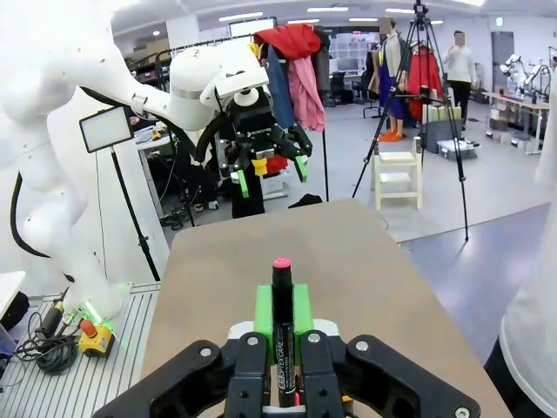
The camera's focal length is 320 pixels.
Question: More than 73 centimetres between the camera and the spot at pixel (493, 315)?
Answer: yes

